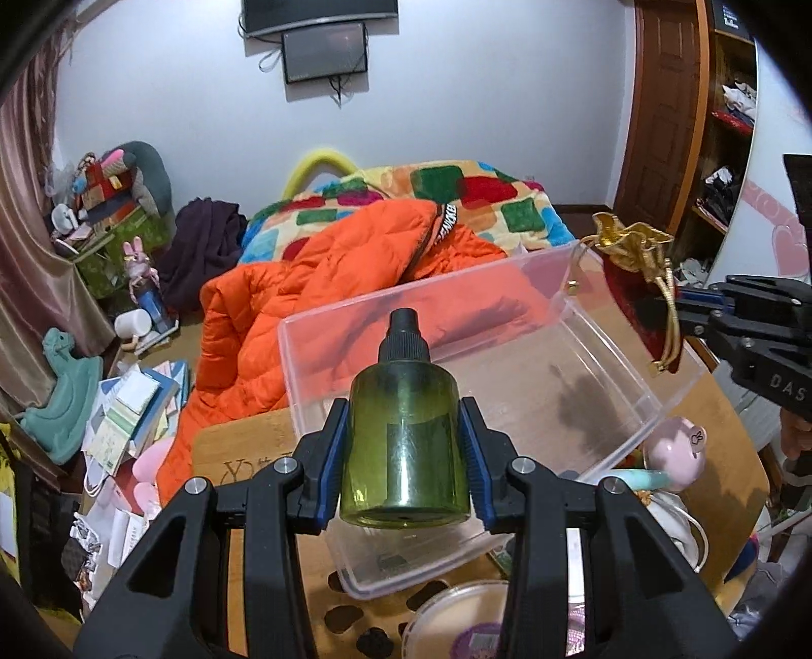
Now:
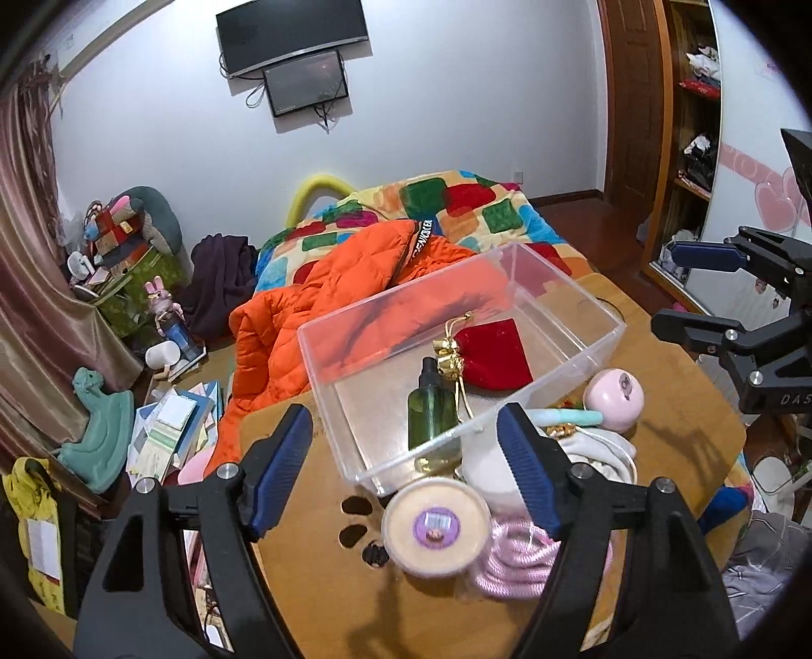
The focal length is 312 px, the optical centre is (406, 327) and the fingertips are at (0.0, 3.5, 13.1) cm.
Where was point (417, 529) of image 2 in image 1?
[457, 649]
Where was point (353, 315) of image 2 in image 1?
[355, 310]
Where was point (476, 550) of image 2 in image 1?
out of view
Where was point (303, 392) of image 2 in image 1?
[278, 407]
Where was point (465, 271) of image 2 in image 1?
[503, 271]
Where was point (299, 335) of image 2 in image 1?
[280, 330]
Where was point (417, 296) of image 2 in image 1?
[442, 296]
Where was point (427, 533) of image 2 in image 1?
[471, 655]
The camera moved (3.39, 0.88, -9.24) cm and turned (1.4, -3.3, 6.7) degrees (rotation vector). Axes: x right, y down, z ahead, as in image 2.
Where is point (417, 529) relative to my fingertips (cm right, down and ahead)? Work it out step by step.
In image 1: (457, 649)
Lens distortion: too large to triangulate
Estimated depth: about 16.0 cm
Right of the camera: about 0.7 cm
Down from the camera: about 12.3 cm
Offset = (right, down, depth) - fingertips = (0.7, 12.3, 16.0) - (0.0, 3.5, 13.1) = (0.7, 8.8, 2.9) cm
Between the fingers? no
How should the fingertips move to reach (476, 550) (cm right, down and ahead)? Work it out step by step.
In image 1: out of view, so can't triangulate
Estimated depth: about 14.6 cm
Right of the camera: about 4.1 cm
Down from the camera: about 13.2 cm
Offset = (right, down, depth) - fingertips = (4.1, 13.2, 14.6) - (0.0, 3.5, 13.1) = (4.1, 9.7, 1.5) cm
Between the fingers? no
